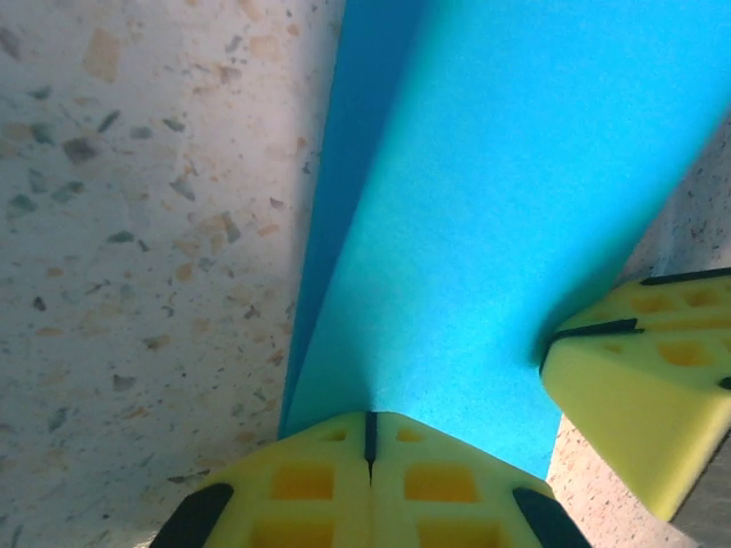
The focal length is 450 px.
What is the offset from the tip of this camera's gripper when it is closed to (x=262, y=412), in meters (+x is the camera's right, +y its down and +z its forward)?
(-0.020, -0.009, -0.014)

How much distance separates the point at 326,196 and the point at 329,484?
0.046m

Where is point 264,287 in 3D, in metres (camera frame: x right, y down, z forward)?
(-0.016, 0.002, 0.072)

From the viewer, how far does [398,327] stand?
89 mm

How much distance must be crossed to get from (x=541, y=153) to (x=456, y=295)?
0.035 meters

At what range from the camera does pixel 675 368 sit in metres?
0.093

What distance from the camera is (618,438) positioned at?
10.1cm

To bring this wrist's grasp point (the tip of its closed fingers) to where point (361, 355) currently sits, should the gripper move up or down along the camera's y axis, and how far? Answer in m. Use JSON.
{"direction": "up", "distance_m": 0.018}

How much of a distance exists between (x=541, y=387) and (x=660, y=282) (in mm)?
46

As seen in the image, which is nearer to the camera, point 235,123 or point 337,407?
point 235,123

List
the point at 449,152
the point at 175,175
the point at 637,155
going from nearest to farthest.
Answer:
the point at 175,175
the point at 449,152
the point at 637,155

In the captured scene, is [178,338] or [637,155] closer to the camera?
[178,338]

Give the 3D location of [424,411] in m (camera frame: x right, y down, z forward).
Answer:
(0.014, 0.032, 0.102)

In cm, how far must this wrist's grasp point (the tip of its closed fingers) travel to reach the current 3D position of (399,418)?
1.1

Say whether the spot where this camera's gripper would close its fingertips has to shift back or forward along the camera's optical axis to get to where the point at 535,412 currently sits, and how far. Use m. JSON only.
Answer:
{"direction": "forward", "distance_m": 0.035}

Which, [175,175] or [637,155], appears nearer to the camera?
[175,175]

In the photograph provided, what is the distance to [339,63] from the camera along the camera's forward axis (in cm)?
6.7

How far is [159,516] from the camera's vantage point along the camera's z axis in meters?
0.075

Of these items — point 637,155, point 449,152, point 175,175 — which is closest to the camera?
point 175,175

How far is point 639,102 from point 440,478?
3.75 inches

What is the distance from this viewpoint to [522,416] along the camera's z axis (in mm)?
125

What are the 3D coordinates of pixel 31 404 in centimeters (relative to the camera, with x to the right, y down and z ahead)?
(-4.5, 1.8, 5.9)

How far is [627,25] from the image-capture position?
9.1 cm

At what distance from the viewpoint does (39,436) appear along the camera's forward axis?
61 millimetres

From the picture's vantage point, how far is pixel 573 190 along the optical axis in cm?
10.3

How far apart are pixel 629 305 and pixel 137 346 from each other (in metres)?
0.119
